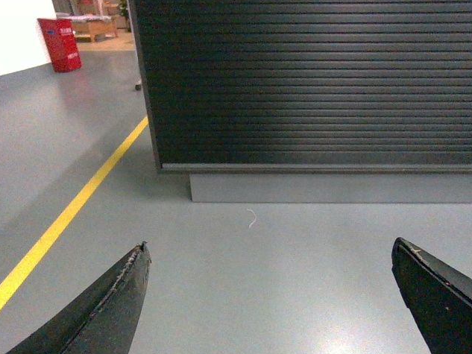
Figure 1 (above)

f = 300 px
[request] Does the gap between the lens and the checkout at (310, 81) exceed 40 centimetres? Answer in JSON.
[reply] {"value": true}
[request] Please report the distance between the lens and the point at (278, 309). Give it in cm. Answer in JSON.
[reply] {"value_cm": 73.1}
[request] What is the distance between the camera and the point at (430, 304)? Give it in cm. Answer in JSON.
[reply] {"value_cm": 8.0}
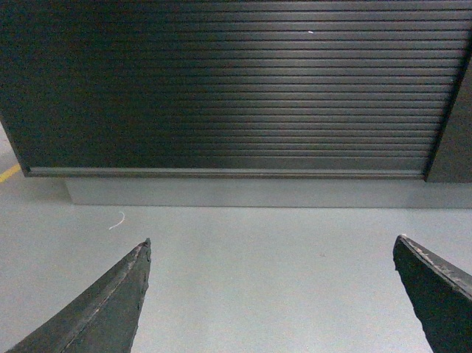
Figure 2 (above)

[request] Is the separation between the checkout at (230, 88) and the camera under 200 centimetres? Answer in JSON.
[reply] {"value": true}
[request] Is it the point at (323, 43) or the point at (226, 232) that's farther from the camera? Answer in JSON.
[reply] {"value": "point at (226, 232)"}
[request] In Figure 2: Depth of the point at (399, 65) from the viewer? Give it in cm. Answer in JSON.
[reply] {"value_cm": 78.0}
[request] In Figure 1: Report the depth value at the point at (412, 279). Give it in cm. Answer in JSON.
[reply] {"value_cm": 8.7}
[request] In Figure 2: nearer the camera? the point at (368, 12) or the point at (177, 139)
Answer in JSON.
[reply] {"value": "point at (368, 12)"}
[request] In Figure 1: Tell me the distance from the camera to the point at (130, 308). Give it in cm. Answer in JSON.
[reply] {"value_cm": 8.6}
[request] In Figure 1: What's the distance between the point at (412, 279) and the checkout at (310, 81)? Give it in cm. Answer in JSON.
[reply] {"value_cm": 83.3}
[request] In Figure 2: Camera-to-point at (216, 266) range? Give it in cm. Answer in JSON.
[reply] {"value_cm": 87.5}
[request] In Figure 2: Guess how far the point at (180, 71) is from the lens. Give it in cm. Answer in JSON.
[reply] {"value_cm": 79.4}
